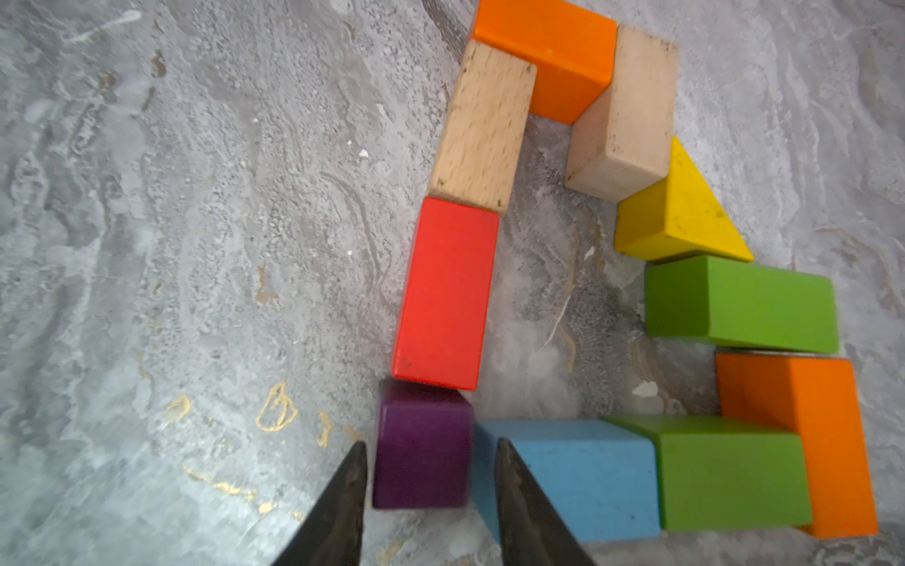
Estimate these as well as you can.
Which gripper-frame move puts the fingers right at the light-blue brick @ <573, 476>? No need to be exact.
Right 4 centimetres / down 1 centimetre / forward 0 centimetres.
